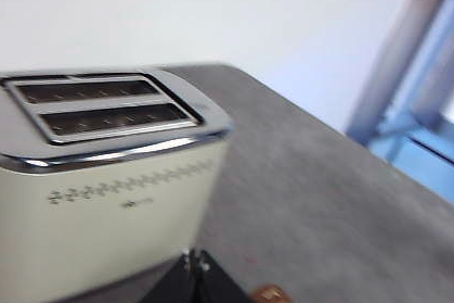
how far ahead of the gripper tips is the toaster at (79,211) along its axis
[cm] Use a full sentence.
Along where the gripper points, the separation between its tips and the toaster at (79,211) is 25.7 cm.
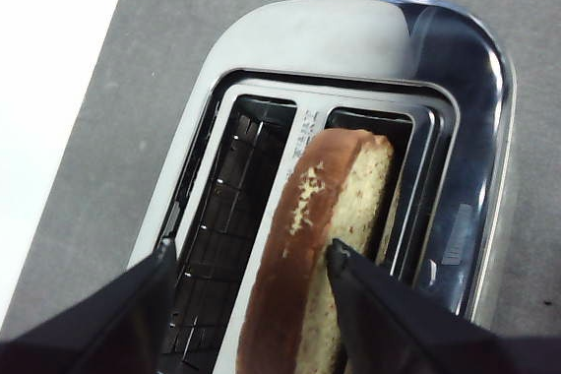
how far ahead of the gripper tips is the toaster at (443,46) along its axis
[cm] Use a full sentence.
Along where the gripper points, the separation between its tips and the toaster at (443,46) is 8.4 cm.
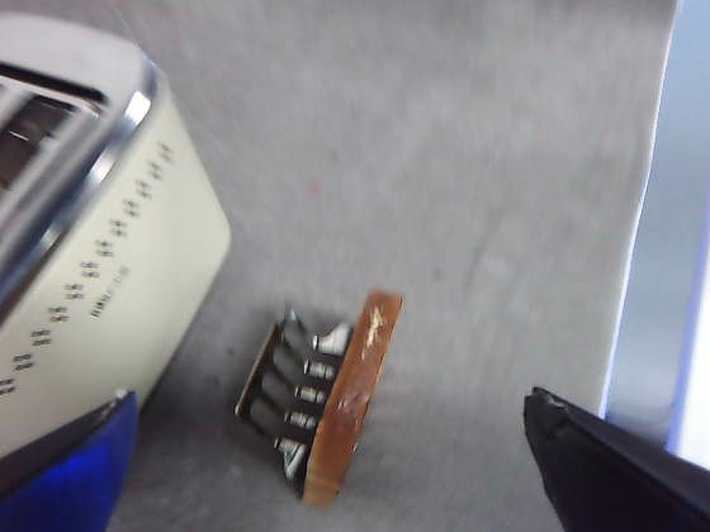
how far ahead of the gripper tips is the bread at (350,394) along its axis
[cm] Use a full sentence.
Along where the gripper points, the separation between its tips and the bread at (350,394) is 12.9 cm.
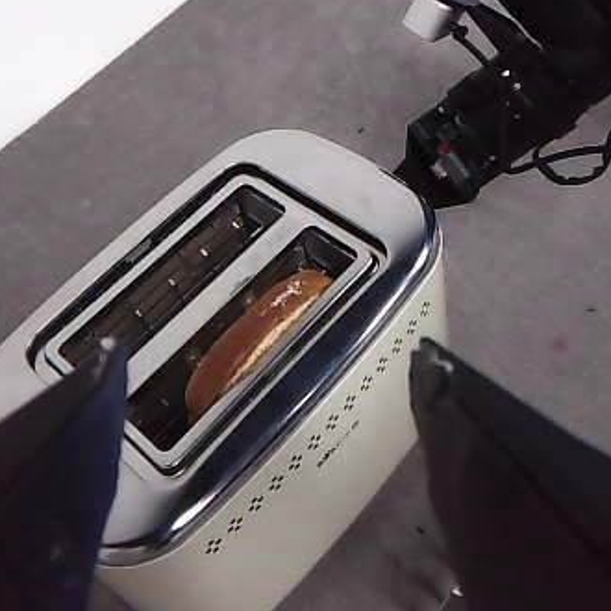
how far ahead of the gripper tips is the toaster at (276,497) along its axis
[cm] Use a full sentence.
Along where the gripper points, the separation between its tips and the toaster at (276,497) is 22.8 cm.
